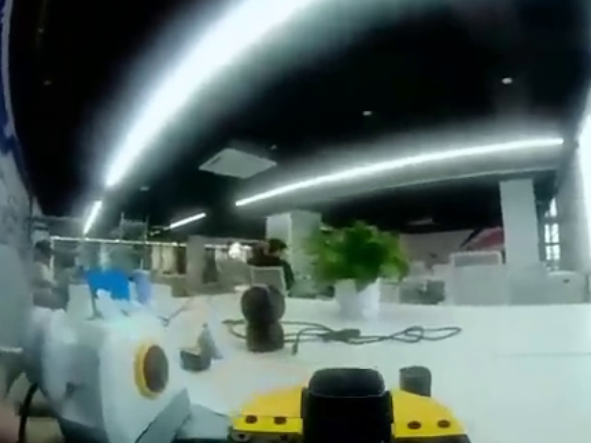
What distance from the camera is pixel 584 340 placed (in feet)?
1.015

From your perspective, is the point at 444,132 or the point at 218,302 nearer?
the point at 218,302

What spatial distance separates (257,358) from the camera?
50.7 centimetres

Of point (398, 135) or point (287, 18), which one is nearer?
point (287, 18)

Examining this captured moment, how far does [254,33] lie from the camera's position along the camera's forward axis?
193.4 centimetres

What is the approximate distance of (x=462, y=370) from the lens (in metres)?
0.348

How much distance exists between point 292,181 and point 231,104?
6.453 feet

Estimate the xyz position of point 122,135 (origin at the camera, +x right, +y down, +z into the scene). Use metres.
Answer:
(-2.272, -1.135, 3.157)

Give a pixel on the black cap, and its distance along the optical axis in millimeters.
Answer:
[346, 425], 80 millimeters

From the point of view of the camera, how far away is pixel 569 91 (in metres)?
1.716

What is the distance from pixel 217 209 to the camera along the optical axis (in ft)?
17.241

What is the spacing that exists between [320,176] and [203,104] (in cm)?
215.1

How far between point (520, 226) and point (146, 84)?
5.374m

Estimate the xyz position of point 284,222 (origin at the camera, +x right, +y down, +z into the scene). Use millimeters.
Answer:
(-184, 22, 4889)

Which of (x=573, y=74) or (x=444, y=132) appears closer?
(x=573, y=74)

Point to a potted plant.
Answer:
(353, 257)

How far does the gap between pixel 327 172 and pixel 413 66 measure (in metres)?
2.370

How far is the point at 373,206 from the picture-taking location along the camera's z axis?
16.586 feet

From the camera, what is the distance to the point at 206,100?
108.50 inches
